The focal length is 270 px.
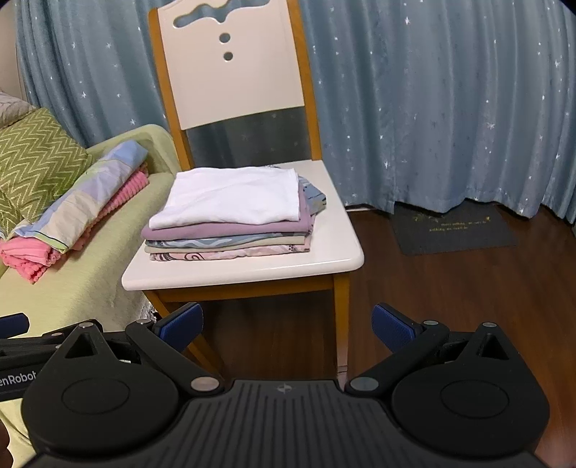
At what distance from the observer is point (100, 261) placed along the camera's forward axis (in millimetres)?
512

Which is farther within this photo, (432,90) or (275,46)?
(432,90)

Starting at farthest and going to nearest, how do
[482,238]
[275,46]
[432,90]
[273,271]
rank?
1. [482,238]
2. [432,90]
3. [275,46]
4. [273,271]

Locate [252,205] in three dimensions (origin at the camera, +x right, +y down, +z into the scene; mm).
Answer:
(-54, -59, 384)

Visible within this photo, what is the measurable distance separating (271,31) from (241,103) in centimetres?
19.7

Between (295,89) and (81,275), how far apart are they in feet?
2.13

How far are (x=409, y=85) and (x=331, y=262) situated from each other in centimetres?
74.9

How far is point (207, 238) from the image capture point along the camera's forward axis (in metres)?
0.39

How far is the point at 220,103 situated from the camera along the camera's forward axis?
587mm

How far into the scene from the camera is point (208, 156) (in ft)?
3.15

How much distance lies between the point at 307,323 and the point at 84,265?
2.049 feet

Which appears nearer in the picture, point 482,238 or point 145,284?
point 145,284

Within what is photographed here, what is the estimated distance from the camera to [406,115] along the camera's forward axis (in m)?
0.80

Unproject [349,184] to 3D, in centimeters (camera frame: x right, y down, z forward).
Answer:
(23.7, -25.0, 104.7)

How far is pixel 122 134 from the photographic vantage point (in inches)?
30.65

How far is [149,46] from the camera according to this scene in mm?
666

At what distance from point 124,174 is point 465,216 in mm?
1315

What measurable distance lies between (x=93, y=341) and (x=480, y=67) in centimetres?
115.9

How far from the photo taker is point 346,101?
2.720 ft

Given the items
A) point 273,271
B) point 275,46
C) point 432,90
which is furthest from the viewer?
point 432,90

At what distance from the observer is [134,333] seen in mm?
78

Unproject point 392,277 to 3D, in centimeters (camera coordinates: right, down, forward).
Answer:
(34.6, 10.0, 86.2)

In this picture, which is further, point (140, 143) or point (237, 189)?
point (140, 143)
